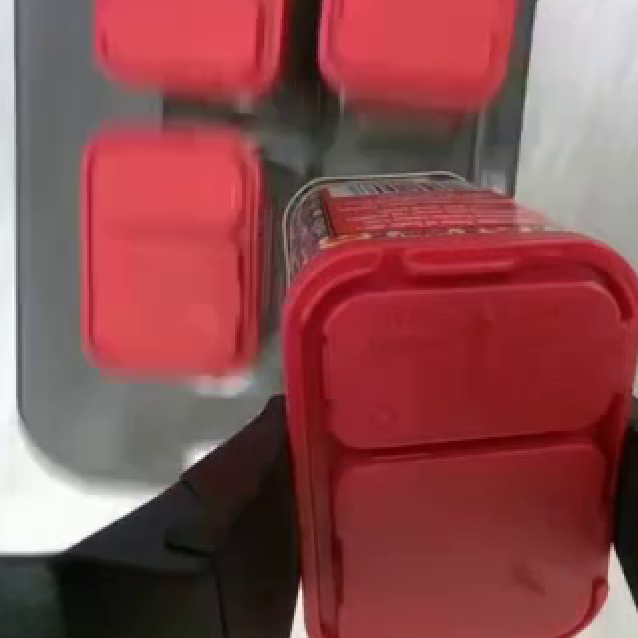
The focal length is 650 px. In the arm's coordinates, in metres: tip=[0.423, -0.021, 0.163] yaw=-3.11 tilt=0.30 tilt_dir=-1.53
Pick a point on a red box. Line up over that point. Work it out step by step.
Red box: pixel (456, 454)
Where the gripper would land: (452, 432)
Offset right in the image ≈ -0.001 m
Offset up in the image ≈ 0.002 m
Image right, in the arm's axes = (cos(yaw), sin(yaw)) = (cos(-3.11), sin(-3.11)) = (-1.000, -0.032)
Image up, in the arm's axes = (-sin(yaw), cos(yaw)) = (0.032, -1.000)
Move = offset right · image right + offset up · image up = -0.001 · (-1.000, -0.032) + 0.002 · (0.032, -1.000) = (0.001, -0.002) m
New position = tip + move = (0.423, -0.021) + (0.001, -0.002) = (0.424, -0.023) m
Length of the move = √(0.001² + (-0.002)²) = 0.002 m
Lined up to begin with (within 0.02 m)? 0.002 < 0.02, so yes
